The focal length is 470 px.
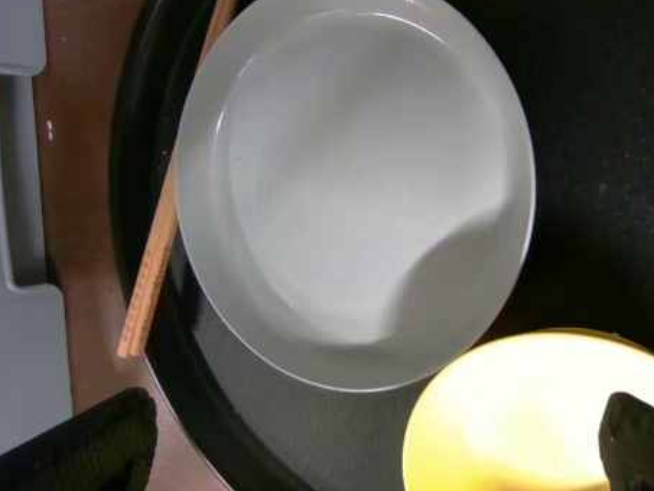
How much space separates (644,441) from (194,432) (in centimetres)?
26.9

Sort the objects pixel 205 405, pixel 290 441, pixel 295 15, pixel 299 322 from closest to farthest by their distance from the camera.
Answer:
pixel 295 15, pixel 299 322, pixel 290 441, pixel 205 405

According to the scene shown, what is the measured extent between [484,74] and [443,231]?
0.067 meters

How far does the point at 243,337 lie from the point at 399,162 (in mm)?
123

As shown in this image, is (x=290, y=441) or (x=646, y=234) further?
(x=290, y=441)

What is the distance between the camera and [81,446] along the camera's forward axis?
0.076 meters

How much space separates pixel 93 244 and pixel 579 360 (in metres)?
0.324

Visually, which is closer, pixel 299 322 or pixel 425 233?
pixel 425 233

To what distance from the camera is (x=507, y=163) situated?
0.181 metres

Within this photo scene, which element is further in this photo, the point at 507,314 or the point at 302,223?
the point at 302,223

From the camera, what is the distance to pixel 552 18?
171 mm

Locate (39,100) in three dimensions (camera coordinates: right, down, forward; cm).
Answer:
(-20.6, -10.5, 35.8)

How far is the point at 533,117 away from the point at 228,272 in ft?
0.565

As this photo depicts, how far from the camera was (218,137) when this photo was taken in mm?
259

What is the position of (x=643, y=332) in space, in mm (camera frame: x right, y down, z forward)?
(123, 34, 169)

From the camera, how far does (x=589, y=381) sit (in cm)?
17.5

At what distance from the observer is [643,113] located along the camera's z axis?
0.159 metres

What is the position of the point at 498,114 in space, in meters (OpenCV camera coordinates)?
(0.069, -0.052, 0.181)

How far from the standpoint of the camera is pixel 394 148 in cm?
21.1

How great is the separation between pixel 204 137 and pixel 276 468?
7.66 inches

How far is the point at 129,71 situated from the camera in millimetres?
287

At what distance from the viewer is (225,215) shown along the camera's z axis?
26.4cm

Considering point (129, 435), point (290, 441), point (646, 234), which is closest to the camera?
point (129, 435)
